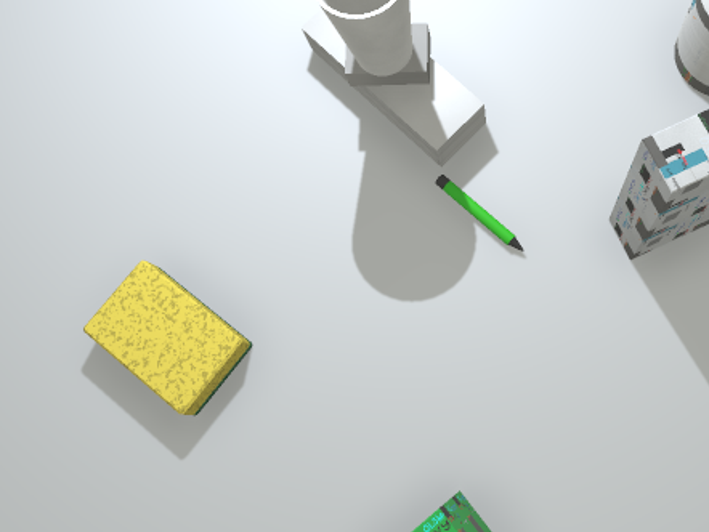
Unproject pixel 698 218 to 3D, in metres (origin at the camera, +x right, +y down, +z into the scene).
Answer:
(0.252, -0.034, 0.552)

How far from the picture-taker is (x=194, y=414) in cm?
64.1

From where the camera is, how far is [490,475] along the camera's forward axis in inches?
23.26

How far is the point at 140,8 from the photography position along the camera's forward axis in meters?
0.74

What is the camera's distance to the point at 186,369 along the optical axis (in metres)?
0.62

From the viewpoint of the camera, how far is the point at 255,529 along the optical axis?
618mm

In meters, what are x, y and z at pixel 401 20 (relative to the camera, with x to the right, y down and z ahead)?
(0.033, -0.170, 0.538)

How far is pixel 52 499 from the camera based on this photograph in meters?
0.65

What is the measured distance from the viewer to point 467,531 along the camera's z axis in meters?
0.47

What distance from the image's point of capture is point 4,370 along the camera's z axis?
2.251 ft

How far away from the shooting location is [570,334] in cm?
60.0
